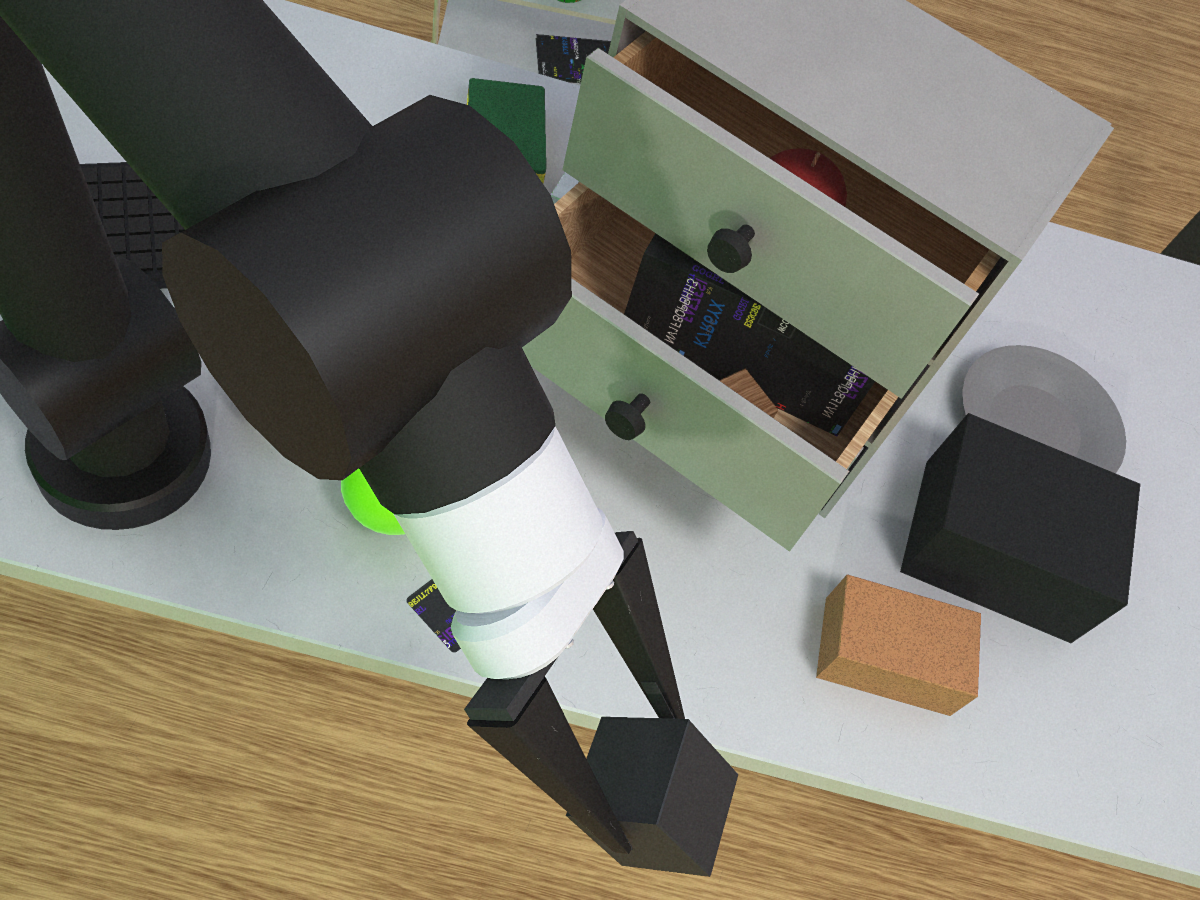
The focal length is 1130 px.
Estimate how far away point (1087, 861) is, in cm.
176.8
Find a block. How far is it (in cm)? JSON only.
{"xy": [662, 792], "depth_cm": 44.4}
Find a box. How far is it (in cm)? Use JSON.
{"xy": [1024, 530], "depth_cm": 84.2}
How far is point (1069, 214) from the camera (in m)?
2.54
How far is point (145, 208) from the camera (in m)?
0.92
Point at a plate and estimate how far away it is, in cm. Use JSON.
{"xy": [1047, 403], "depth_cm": 101.1}
